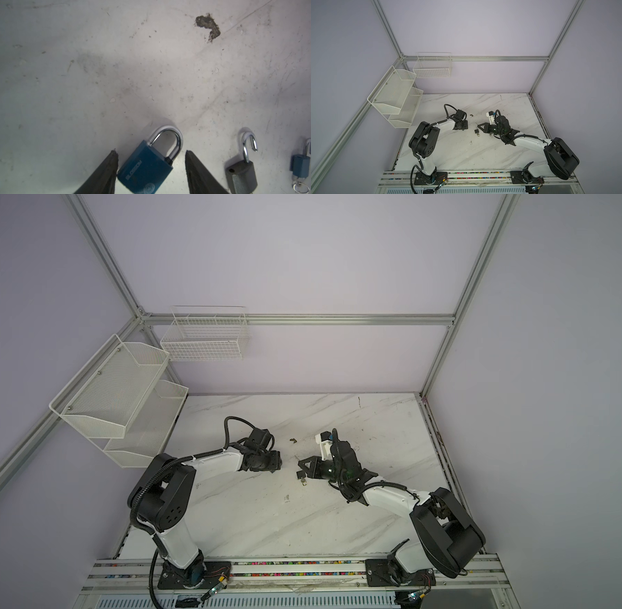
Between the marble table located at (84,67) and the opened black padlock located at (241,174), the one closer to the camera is the marble table.
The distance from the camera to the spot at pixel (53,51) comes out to 8.6cm.
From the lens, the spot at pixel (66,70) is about 8.8cm away.
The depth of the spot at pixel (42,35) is 8.4cm.
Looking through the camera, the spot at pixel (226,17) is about 12.1cm away.
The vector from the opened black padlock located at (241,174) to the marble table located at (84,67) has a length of 19.0cm.
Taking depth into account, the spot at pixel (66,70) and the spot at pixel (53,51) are 1.6cm apart.
